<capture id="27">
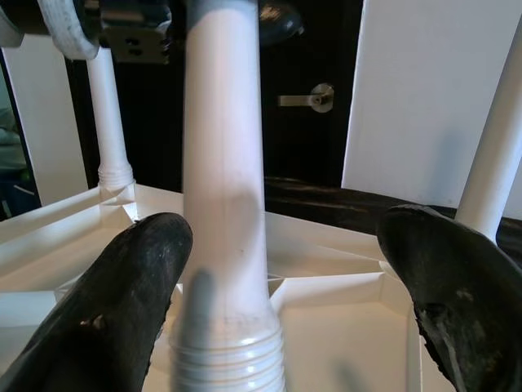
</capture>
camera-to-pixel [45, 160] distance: 862 mm
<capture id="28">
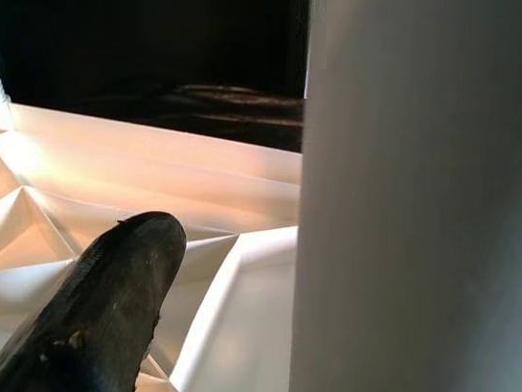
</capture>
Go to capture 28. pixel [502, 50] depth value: 50 mm
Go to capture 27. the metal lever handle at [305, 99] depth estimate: 667 mm
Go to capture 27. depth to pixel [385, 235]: 97 mm
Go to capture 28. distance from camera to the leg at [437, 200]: 60 mm
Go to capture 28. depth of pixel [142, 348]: 73 mm
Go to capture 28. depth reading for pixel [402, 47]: 64 mm
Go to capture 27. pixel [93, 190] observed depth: 475 mm
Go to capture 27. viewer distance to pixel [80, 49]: 136 mm
